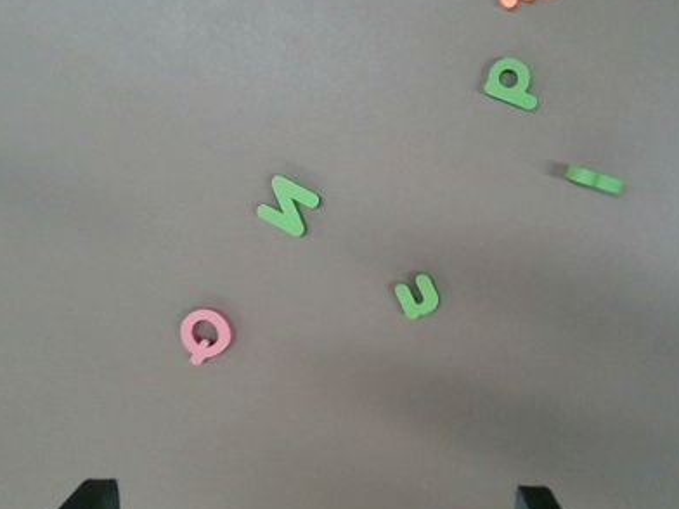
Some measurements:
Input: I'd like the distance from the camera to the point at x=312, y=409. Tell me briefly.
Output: About 45.2 centimeters from the camera.
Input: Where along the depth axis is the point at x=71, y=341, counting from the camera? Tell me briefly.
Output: Estimated at 45.7 centimeters.
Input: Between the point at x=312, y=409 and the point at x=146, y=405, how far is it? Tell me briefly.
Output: Approximately 11.4 centimeters.
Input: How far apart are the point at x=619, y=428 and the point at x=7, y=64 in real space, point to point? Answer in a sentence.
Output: That's roughly 45.8 centimeters.
